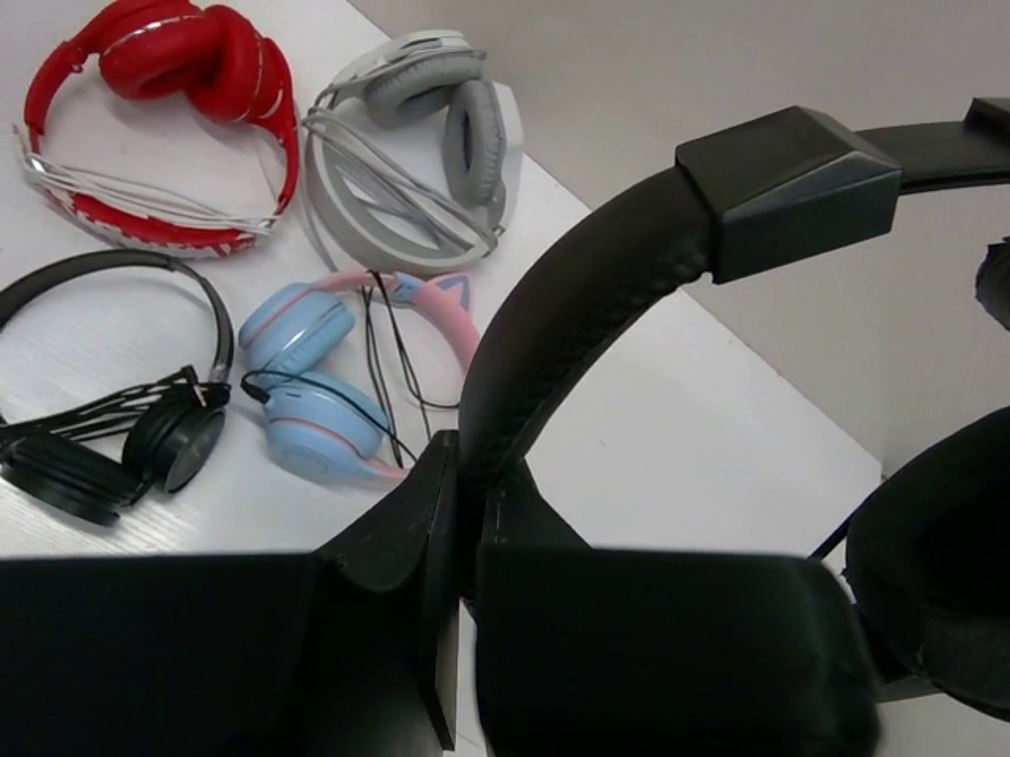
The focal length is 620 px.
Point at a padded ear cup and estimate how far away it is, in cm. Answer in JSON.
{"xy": [412, 93], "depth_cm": 54.0}
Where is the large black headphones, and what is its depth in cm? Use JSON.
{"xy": [174, 417], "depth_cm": 37.8}
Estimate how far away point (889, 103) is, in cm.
49.8
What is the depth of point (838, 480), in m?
0.822
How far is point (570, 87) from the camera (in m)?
0.598
